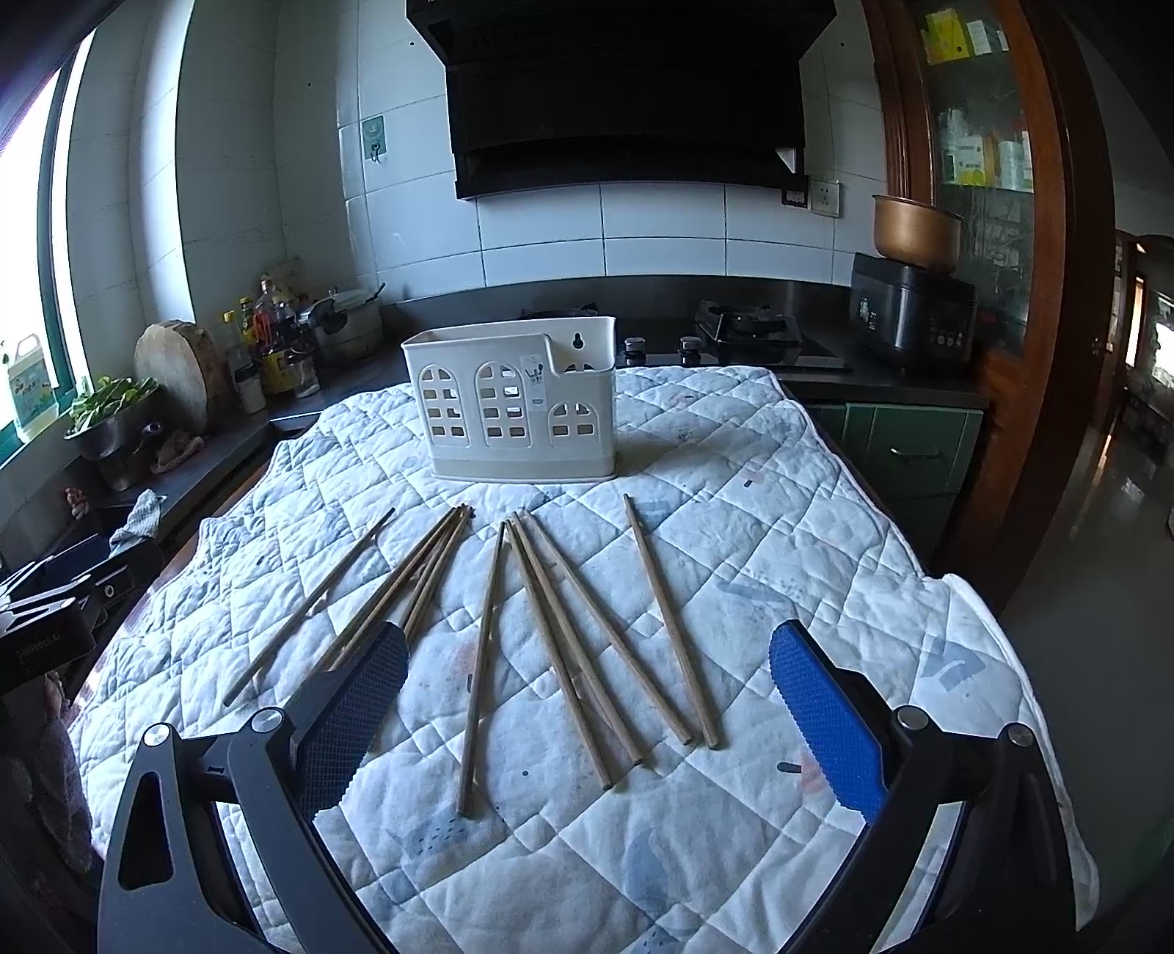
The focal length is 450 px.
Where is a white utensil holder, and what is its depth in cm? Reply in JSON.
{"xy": [515, 402], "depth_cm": 38.6}
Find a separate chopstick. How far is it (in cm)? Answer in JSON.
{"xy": [637, 531], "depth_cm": 34.9}
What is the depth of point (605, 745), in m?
0.208
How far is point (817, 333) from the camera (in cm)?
96.5
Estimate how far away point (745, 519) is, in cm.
35.6
